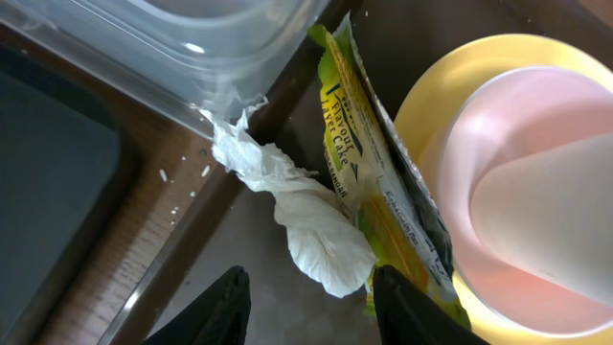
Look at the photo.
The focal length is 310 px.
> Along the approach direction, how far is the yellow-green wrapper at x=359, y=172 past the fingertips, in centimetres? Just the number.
5.7
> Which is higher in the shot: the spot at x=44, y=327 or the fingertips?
The fingertips.
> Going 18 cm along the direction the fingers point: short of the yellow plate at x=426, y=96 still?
No.
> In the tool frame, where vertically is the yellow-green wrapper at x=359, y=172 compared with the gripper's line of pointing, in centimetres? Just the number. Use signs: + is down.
-1.0
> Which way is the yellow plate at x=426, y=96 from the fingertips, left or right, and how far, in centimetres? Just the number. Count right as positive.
+6.4
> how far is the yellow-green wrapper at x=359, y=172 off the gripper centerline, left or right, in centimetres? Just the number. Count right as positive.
+2.4
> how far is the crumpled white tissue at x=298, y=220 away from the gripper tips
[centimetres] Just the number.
4.2
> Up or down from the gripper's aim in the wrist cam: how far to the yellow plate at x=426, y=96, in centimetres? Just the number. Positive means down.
-3.6
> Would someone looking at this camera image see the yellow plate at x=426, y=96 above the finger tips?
Yes.
